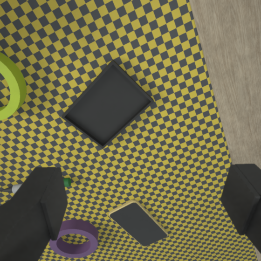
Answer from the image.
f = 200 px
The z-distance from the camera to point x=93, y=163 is 15 in.
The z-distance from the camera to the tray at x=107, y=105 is 13 in.
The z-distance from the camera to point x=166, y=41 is 11 in.
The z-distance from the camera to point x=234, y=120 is 50 in.
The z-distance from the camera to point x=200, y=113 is 13 in.
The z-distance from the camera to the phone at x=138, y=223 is 18 in.
